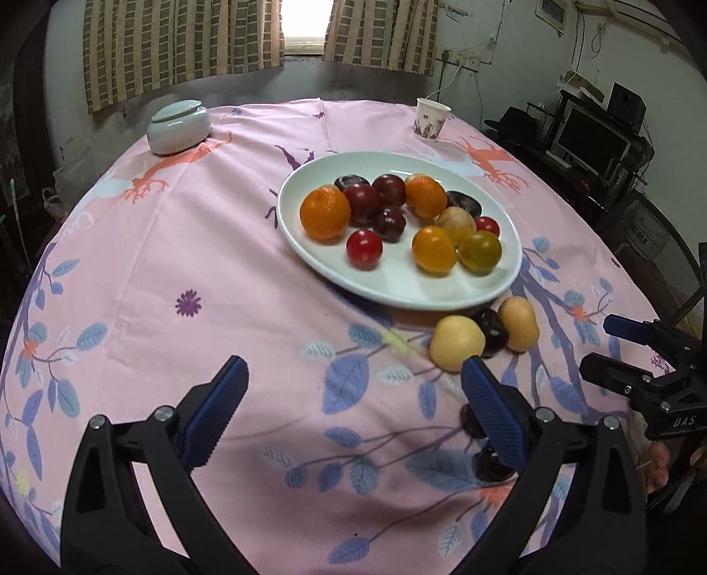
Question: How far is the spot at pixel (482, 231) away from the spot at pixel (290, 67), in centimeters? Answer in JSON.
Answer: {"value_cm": 110.5}

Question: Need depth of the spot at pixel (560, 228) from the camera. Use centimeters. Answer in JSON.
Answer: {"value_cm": 32.4}

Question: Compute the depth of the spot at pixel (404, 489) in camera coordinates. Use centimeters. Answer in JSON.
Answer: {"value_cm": 12.5}

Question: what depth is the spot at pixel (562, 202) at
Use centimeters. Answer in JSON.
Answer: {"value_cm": 40.2}

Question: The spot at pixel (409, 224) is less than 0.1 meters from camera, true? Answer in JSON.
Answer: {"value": false}

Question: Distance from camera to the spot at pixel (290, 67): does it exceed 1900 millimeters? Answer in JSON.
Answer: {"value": false}

